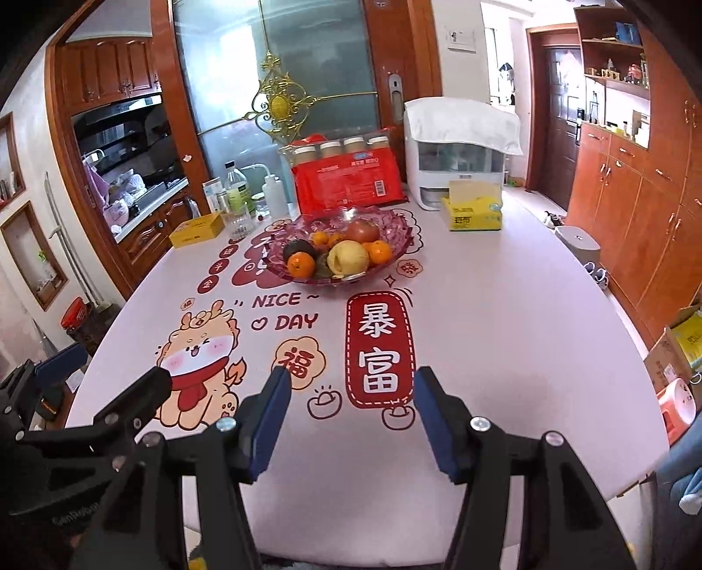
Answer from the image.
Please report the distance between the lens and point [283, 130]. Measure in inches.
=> 27.0 in
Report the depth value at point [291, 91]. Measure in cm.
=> 59.9 cm
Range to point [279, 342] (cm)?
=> 39.9 cm
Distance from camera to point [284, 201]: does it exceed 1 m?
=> No
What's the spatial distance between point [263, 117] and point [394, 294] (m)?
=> 0.692 m
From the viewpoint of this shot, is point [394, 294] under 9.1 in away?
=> No
